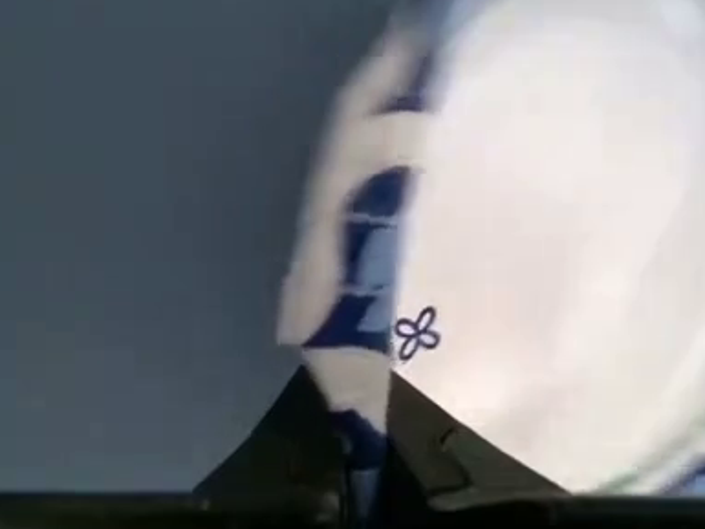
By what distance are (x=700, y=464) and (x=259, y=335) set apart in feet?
0.432

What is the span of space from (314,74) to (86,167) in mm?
58

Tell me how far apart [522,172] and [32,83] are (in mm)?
118

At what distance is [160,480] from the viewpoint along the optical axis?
0.503 feet

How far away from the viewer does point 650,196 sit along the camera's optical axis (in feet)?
0.541

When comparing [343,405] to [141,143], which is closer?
[343,405]

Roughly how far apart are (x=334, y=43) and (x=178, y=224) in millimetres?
56

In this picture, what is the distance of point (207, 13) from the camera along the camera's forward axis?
0.131 meters

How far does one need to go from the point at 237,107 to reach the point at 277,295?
0.155ft

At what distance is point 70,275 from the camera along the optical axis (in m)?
0.136

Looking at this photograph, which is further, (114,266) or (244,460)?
(114,266)

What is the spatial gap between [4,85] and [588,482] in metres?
0.183

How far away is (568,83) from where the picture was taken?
0.151 meters

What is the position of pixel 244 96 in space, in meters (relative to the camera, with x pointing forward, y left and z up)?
(0.137, 0.026, 0.040)

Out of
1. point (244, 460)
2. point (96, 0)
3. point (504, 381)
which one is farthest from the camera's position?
point (504, 381)

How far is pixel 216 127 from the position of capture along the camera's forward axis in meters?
0.137

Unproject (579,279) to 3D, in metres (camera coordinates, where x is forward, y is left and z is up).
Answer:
(0.164, -0.059, -0.004)

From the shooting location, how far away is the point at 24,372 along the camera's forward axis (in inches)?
5.45

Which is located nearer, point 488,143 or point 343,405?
point 343,405

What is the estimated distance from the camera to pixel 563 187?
157 millimetres

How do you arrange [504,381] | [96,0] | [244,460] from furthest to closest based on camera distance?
[504,381] → [96,0] → [244,460]

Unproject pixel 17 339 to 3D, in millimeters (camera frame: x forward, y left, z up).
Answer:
(136, 83, -19)

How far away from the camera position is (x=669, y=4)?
0.504ft
